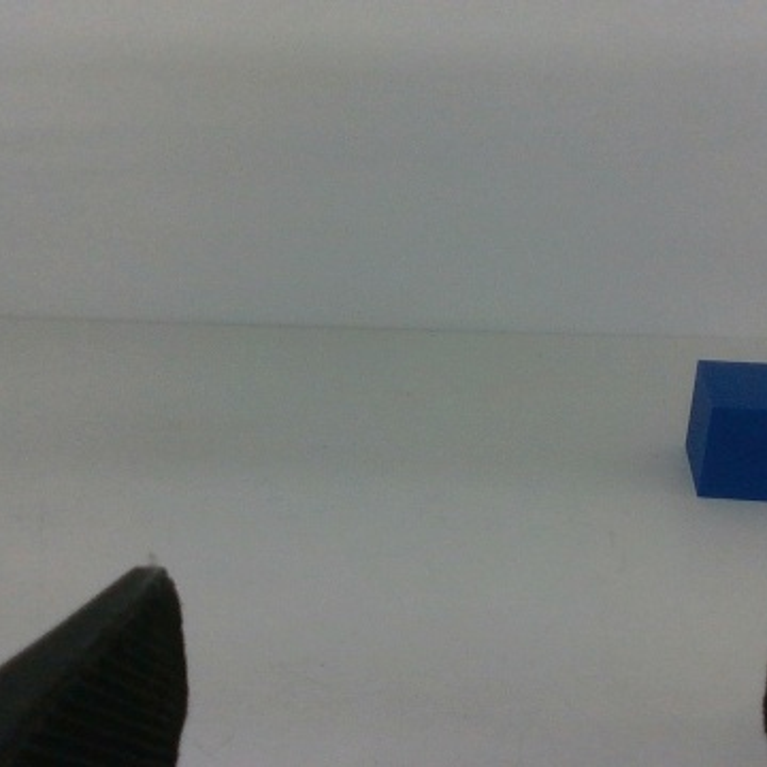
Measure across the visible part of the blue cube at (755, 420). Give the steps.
Physical span ≈ 6.8 cm
Edges: (750, 500), (759, 364)
Apparent span = √((759 - 750)² + (500 - 364)²) = 136 px
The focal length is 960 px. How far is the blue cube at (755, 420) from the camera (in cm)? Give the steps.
Distance = focal length × physical span / apparent span = 960 × 6.8 / 136 = 48.0 cm
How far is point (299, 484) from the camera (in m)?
0.480
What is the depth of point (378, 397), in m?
0.566
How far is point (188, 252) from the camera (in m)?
0.645
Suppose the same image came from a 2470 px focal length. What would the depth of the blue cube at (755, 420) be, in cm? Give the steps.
Distance = focal length × physical span / apparent span = 2470 × 6.8 / 136 = 123.5 cm
